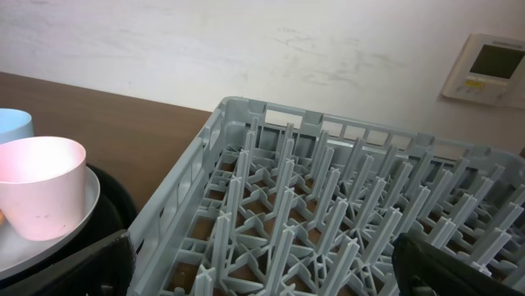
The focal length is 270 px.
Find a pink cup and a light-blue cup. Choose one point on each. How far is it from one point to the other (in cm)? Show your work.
Pink cup: pixel (43, 160), depth ≈ 27.7 cm
Light-blue cup: pixel (15, 118), depth ≈ 29.4 cm
Offset across the image ≈ 6.4 cm
Depth offset = 29.4 - 27.7 = 1.7 cm
Distance = sqrt(offset across the image^2 + depth offset^2) = sqrt(6.4^2 + 1.7^2) = 6.6 cm
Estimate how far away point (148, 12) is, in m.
0.545
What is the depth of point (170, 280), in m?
0.247
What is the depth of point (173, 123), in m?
0.548
